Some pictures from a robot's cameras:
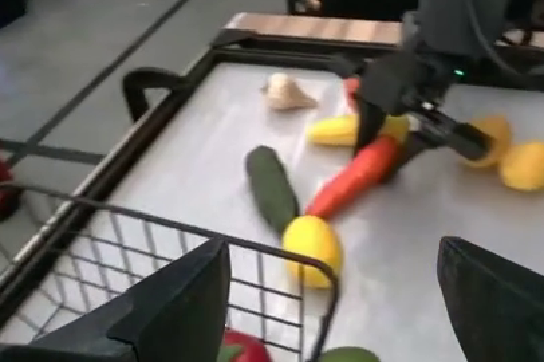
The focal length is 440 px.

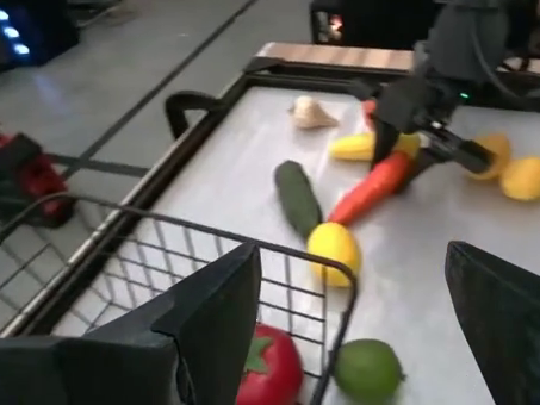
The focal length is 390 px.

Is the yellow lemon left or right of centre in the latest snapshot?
right

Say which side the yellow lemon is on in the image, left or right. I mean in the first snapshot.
right

